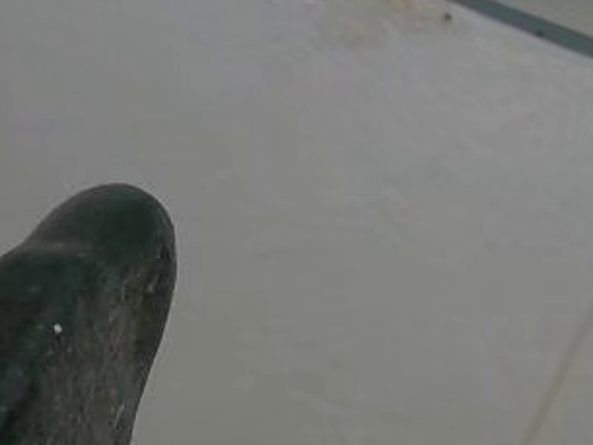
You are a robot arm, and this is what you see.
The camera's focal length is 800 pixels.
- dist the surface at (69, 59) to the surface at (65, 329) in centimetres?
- I'd say 42.5 cm.
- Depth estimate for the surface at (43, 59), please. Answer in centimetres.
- The depth is 46.9 cm.
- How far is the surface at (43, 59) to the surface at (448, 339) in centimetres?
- About 32.2 cm apart.
